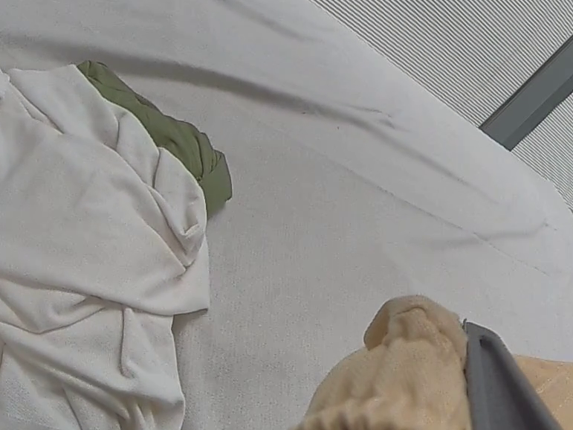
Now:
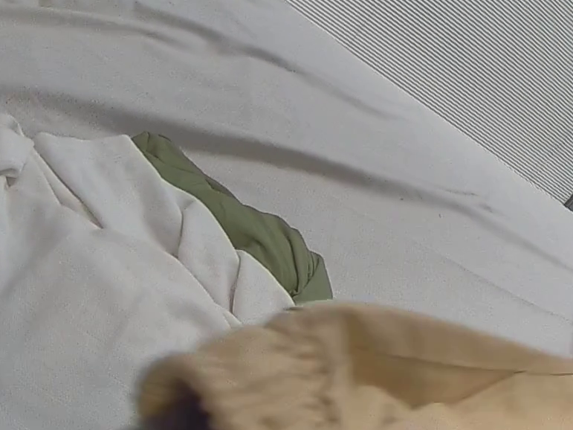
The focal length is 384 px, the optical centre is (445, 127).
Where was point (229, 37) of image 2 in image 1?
out of view
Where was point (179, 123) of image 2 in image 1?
[113, 52]
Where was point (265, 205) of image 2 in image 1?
[182, 115]
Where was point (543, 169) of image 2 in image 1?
[465, 86]
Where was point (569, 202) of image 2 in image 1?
[488, 121]
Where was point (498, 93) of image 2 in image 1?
[420, 17]
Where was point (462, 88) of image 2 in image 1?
[385, 11]
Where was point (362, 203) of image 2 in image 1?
[266, 115]
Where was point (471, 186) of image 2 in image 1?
[377, 104]
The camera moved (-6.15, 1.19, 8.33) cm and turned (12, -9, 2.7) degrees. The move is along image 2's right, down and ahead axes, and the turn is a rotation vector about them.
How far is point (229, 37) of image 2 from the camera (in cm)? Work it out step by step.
Same point in image 1: out of view, so can't triangulate
Depth by eye ≈ 48.1 cm
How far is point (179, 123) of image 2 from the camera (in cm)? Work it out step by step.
Same point in image 1: (113, 52)
Lens distortion: too large to triangulate
Depth by eye ≈ 27.7 cm
